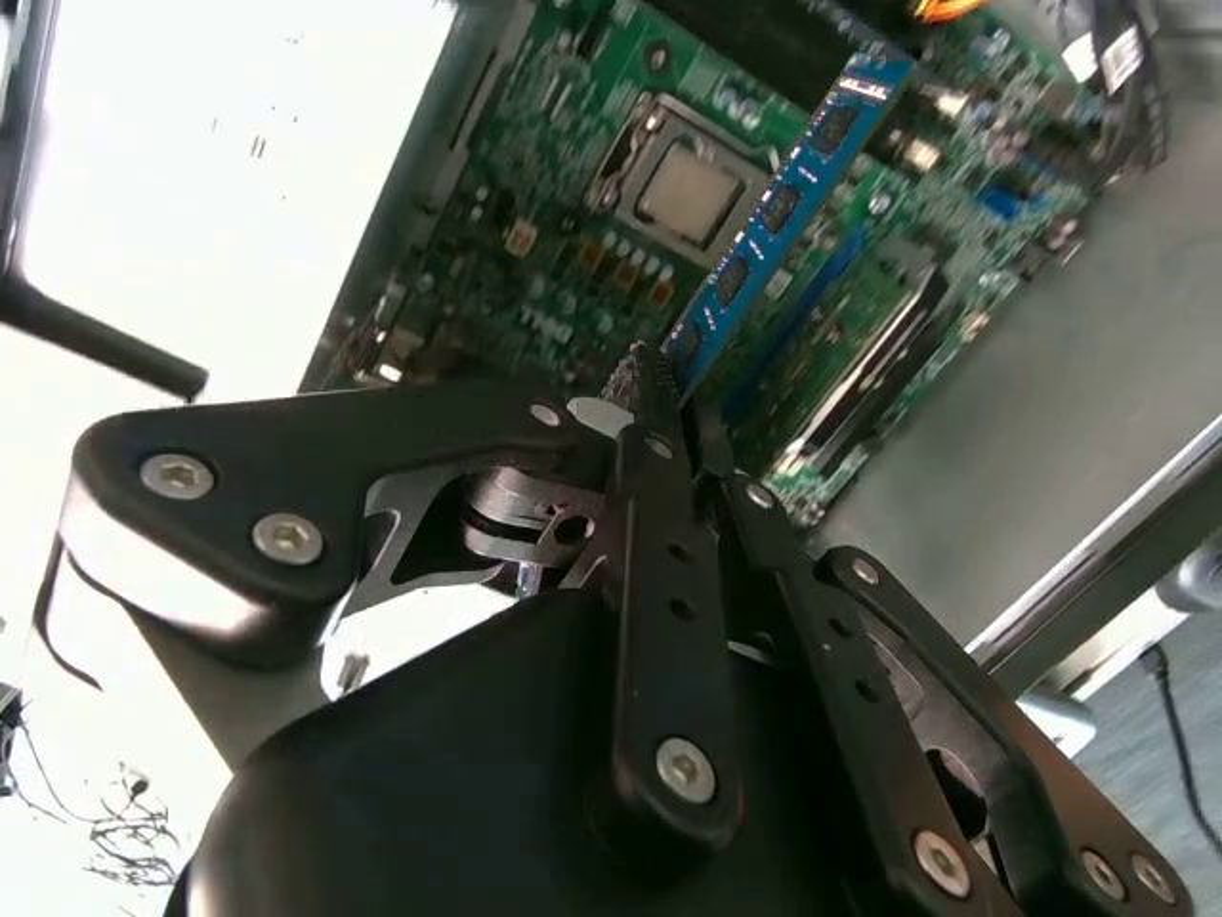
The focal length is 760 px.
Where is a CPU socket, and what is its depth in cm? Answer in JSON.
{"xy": [676, 176], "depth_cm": 31.8}
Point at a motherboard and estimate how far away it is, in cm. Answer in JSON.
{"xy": [625, 142], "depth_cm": 31.3}
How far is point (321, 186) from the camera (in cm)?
18.6
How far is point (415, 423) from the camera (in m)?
0.101
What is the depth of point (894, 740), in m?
0.081
